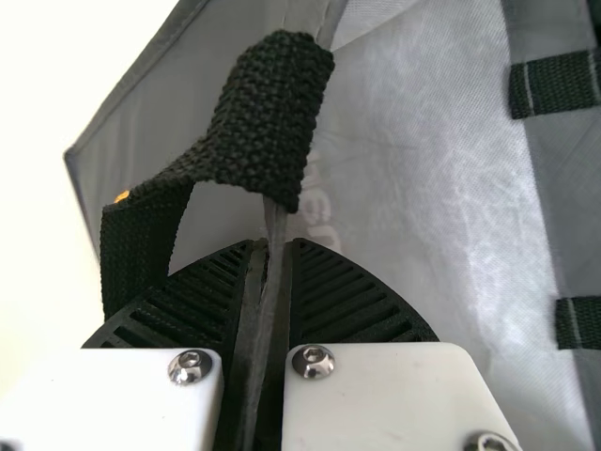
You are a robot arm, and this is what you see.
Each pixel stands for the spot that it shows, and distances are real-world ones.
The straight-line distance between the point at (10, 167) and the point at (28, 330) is 0.168 meters.
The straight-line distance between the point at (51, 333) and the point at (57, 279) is 0.054 meters.
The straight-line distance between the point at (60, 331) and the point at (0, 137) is 0.210 meters.
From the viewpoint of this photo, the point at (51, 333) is 0.371 meters away.
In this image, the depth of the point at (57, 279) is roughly 0.384 meters.
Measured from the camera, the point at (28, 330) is 0.363 meters away.
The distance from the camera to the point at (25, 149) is 0.389 meters.
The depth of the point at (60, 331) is 0.376 meters.
